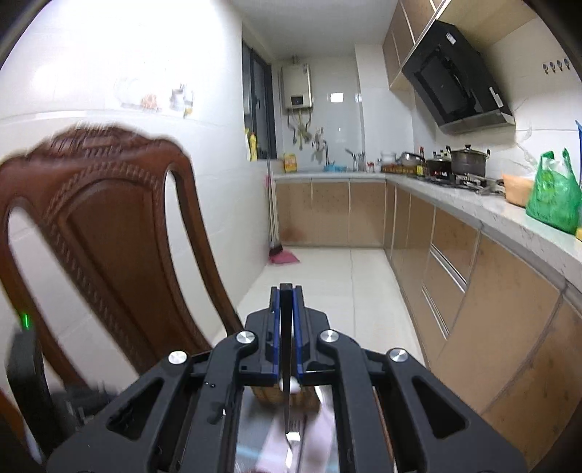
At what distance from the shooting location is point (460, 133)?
3.863ft

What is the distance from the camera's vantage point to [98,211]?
0.250m

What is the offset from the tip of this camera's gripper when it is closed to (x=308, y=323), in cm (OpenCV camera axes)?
(0.8, 0.1, -3.6)

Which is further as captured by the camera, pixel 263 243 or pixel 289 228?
pixel 289 228

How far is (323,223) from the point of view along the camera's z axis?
7.607 ft

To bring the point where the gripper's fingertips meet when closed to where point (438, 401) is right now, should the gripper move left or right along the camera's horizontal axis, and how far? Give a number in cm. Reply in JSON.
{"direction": "right", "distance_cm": 4.7}

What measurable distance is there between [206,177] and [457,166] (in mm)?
1407

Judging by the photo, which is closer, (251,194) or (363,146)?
(251,194)

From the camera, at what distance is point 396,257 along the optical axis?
167.0 cm

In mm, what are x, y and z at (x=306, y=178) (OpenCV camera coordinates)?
(188, -592, 2198)

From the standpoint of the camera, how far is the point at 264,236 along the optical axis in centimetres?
204.1

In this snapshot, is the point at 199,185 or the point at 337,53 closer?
the point at 199,185

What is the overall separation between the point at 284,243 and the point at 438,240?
5.850 feet

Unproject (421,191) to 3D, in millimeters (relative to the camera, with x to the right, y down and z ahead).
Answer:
(727, -253, 1045)

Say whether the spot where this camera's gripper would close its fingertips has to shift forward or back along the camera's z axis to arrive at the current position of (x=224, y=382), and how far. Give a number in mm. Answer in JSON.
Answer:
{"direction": "back", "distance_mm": 71}

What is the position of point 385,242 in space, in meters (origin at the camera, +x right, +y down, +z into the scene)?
(0.979, 0.044, 2.102)

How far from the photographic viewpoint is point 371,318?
1.253m

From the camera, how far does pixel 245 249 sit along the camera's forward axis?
5.340ft

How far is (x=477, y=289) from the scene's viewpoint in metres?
0.509

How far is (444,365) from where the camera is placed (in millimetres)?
629

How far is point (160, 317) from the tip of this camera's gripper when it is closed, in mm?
317

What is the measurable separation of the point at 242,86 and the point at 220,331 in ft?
6.111

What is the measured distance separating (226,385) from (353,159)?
2.587m

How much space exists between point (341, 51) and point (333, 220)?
2104 mm

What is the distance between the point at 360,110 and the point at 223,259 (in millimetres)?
2150

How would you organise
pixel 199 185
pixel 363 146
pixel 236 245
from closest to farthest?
1. pixel 199 185
2. pixel 236 245
3. pixel 363 146

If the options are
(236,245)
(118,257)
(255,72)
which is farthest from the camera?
(255,72)
